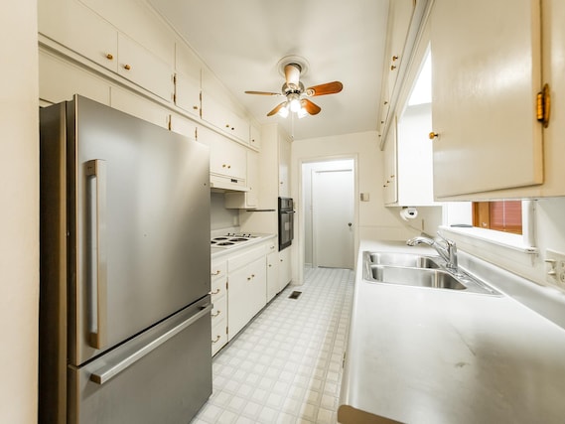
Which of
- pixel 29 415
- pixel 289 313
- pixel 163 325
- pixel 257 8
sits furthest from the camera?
pixel 289 313

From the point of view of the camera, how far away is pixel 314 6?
1387mm

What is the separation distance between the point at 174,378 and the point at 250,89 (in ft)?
7.95

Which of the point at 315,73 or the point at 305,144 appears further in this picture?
the point at 305,144

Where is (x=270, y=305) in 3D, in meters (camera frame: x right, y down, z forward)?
(-0.15, 1.16, 2.75)

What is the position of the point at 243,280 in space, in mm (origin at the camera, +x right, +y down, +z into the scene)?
(-375, 656, 2113)

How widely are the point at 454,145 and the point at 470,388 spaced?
1.92 ft

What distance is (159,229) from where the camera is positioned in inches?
39.3

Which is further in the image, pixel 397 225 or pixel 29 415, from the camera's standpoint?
pixel 397 225

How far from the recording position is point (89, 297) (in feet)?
2.44

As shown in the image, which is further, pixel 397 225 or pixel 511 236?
pixel 397 225

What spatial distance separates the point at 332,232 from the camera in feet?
14.7

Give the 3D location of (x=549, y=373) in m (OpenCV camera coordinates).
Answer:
(0.61, 0.37, 0.52)

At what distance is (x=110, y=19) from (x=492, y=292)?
234 centimetres

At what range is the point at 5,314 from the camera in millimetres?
653

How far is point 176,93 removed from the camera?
5.28 feet

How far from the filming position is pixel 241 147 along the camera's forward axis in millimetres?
2602

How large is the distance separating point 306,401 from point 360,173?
278cm

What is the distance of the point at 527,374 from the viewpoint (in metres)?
0.51

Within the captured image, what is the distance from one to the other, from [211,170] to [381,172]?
2.38m

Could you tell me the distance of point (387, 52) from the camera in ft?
5.60

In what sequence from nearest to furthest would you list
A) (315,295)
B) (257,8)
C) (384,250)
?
(257,8) → (384,250) → (315,295)

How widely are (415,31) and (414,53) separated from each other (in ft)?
0.40
